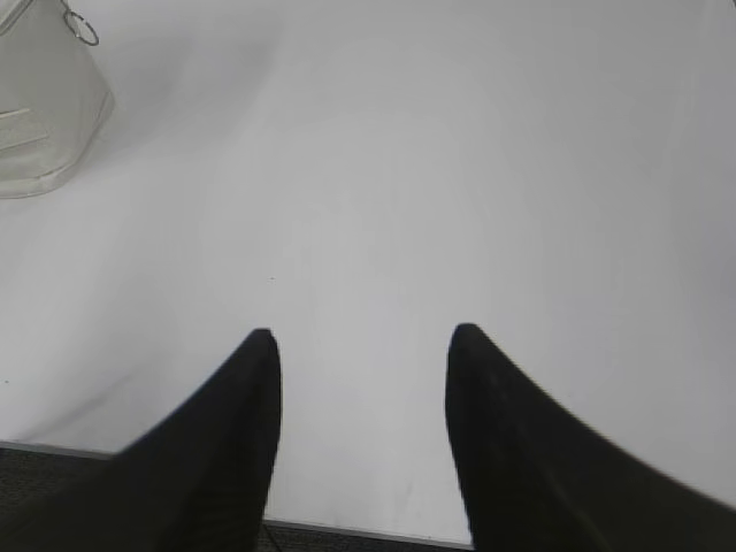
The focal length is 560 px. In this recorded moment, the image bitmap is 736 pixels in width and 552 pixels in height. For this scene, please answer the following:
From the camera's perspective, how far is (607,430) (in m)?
0.308

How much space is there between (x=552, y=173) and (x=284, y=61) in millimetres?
241

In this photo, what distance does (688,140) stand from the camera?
16.28 inches

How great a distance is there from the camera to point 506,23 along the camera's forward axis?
1.614ft

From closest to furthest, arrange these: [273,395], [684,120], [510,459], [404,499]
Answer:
[510,459] → [273,395] → [404,499] → [684,120]

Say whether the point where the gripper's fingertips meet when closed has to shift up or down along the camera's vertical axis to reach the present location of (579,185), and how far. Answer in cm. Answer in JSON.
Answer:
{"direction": "up", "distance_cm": 7.4}

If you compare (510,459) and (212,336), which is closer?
(510,459)

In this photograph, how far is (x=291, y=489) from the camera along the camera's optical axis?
0.303 metres

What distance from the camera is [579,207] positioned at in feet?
1.273

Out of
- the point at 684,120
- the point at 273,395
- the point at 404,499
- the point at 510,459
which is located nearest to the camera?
the point at 510,459

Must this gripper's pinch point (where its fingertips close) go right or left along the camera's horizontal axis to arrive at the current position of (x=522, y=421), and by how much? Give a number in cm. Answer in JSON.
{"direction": "right", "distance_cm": 2.3}

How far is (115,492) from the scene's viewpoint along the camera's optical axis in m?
0.066

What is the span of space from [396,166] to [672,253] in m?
0.193

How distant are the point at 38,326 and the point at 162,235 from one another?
0.094m

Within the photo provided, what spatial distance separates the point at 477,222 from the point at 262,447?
11.92 inches

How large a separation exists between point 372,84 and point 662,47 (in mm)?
242

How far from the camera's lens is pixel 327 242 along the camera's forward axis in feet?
1.259

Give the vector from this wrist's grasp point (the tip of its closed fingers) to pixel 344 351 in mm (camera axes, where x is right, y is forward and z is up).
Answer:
(-15, 222, -33)

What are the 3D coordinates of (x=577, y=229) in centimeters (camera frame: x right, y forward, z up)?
(13.8, 37.9, 1.7)

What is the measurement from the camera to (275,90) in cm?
46.4

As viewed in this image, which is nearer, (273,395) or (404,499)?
(273,395)

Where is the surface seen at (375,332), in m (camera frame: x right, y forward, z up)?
(0.003, 0.348, -0.048)

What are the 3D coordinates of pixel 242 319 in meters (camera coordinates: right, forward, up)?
(-0.081, 0.356, -0.040)

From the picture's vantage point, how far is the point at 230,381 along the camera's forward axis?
0.094 metres

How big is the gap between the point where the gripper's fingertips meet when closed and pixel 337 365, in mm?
222

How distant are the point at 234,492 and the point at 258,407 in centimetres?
1.7
